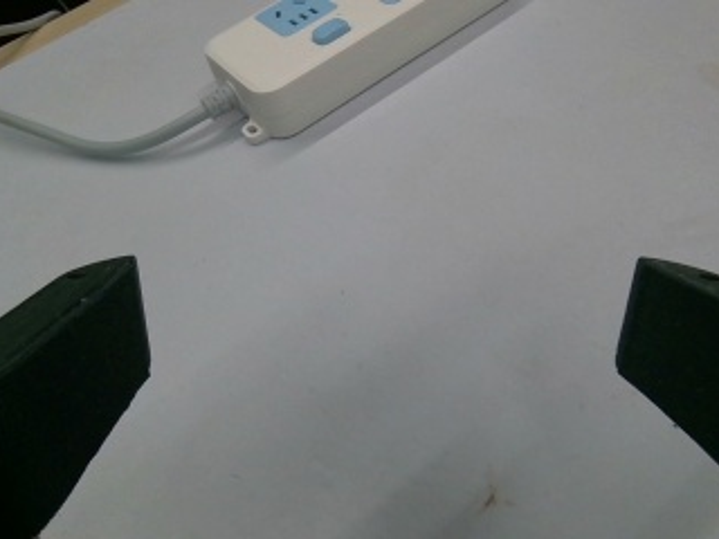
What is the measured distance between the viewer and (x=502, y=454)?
144 millimetres

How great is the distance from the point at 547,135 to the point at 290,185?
114mm

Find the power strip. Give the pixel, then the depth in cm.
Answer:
(342, 52), 22.6 cm

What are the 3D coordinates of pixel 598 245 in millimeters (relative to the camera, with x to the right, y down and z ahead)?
(86, -9, 178)

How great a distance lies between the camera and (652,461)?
0.14 metres

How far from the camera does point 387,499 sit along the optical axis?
0.468ft

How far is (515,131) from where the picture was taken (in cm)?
21.7

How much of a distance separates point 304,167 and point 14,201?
0.16 metres

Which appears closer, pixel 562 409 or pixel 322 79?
pixel 562 409

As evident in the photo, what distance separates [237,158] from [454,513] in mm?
182

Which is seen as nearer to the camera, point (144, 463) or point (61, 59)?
point (144, 463)

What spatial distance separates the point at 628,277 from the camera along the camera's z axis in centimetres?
17.0

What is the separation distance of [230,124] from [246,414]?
15.7 cm

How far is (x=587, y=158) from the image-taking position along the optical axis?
7.93 inches

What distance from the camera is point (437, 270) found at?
18.4 centimetres

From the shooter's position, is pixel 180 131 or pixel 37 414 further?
pixel 180 131

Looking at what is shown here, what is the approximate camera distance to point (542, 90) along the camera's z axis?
229 millimetres

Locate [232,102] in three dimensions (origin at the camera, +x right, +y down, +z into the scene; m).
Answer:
(-0.063, -0.083, 0.240)
